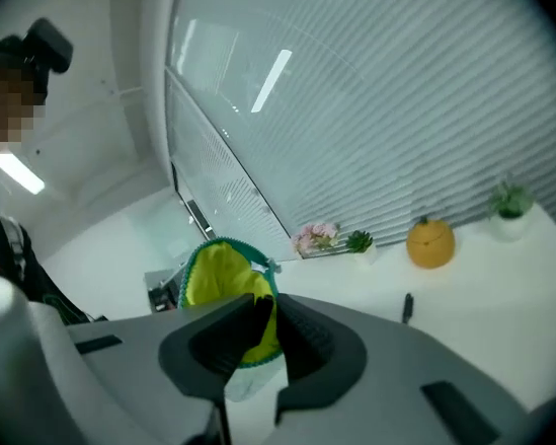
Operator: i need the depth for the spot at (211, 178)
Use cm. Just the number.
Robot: 101.6
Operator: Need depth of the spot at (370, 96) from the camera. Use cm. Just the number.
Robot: 25.3
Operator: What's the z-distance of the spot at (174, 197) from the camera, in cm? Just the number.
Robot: 228.1
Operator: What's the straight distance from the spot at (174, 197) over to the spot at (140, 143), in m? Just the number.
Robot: 1.231
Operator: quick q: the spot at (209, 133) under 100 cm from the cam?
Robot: Yep.
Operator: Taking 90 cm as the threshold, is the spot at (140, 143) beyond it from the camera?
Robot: Yep.
